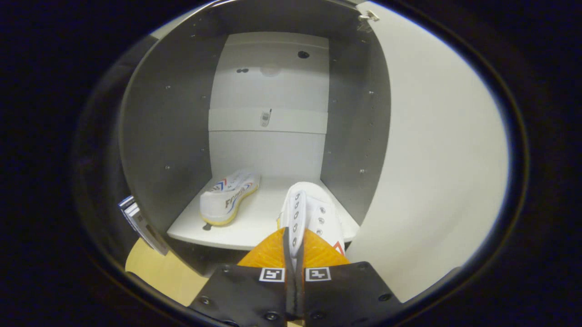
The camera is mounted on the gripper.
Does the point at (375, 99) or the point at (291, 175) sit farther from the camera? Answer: the point at (291, 175)
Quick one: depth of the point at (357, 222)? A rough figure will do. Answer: 10 inches
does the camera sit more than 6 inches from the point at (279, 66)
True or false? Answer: true
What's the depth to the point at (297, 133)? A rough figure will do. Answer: 16 inches
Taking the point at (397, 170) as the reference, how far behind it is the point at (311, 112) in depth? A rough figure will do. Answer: 10 inches
